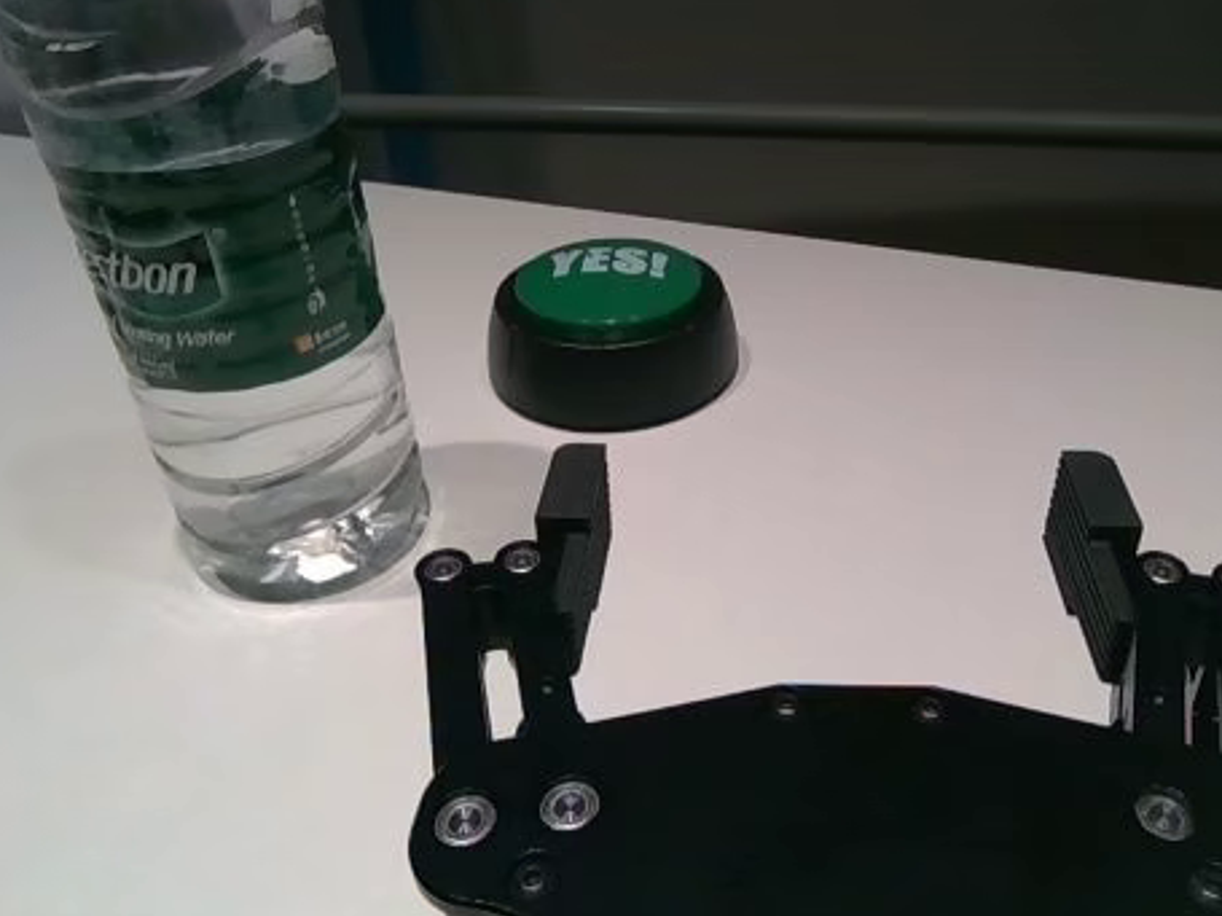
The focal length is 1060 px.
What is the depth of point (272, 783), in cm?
23.9
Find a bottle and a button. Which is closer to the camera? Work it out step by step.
Bottle: pixel (208, 175), depth: about 22.3 cm
Button: pixel (613, 331), depth: about 35.5 cm
Compare the depths: 22.3 < 35.5
Closer to the camera: bottle
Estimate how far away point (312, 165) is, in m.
0.24
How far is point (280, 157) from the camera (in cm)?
23.0
